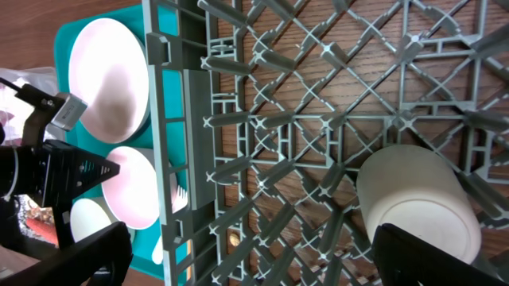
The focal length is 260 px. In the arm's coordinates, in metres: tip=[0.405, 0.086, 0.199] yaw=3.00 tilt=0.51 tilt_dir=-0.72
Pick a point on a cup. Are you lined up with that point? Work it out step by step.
Cup: at (410, 193)
Going straight down, the gripper lands at: (330, 150)
Offset right in the image ≈ 0.060 m
Offset up in the image ≈ -0.003 m
Image right, in the arm's axes = (cos(yaw), sin(yaw)) = (cos(3.00), sin(3.00)) = (-0.990, 0.141)
Image up, in the arm's axes = (-sin(yaw), cos(yaw)) = (-0.141, -0.990)
Move = offset right · image right + offset up · image up = 0.060 · (-0.990, 0.141) + (-0.003) · (-0.141, -0.990) = (-0.059, 0.011) m
New position = tip + move = (0.405, 0.086) + (-0.059, 0.011) = (0.346, 0.097) m
Length of the move = √((-0.059)² + 0.011²) = 0.060 m
Lined up (within 0.02 m)? 0.060 ≥ 0.02, so no
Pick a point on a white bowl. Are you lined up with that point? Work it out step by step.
White bowl: at (108, 71)
Going straight down, the gripper lands at: (330, 150)
Offset right in the image ≈ -0.348 m
Offset up in the image ≈ 0.094 m
Image right, in the arm's axes = (cos(yaw), sin(yaw)) = (cos(3.00), sin(3.00)) = (-0.990, 0.141)
Image up, in the arm's axes = (-sin(yaw), cos(yaw)) = (-0.141, -0.990)
Move = offset right · image right + offset up · image up = -0.348 · (-0.990, 0.141) + 0.094 · (-0.141, -0.990) = (0.331, -0.142) m
New position = tip + move = (0.405, 0.086) + (0.331, -0.142) = (0.736, -0.056) m
Length of the move = √(0.331² + (-0.142)²) = 0.360 m
Lined up (within 0.02 m)? 0.360 ≥ 0.02, so no
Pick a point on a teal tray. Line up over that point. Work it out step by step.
Teal tray: at (128, 15)
Going straight down, the gripper lands at: (330, 150)
Offset right in the image ≈ -0.293 m
Offset up in the image ≈ 0.169 m
Image right, in the arm's axes = (cos(yaw), sin(yaw)) = (cos(3.00), sin(3.00)) = (-0.990, 0.141)
Image up, in the arm's axes = (-sin(yaw), cos(yaw)) = (-0.141, -0.990)
Move = offset right · image right + offset up · image up = -0.293 · (-0.990, 0.141) + 0.169 · (-0.141, -0.990) = (0.266, -0.209) m
New position = tip + move = (0.405, 0.086) + (0.266, -0.209) = (0.671, -0.123) m
Length of the move = √(0.266² + (-0.209)²) = 0.338 m
Lined up already (within 0.02 m)? 0.338 ≥ 0.02, so no
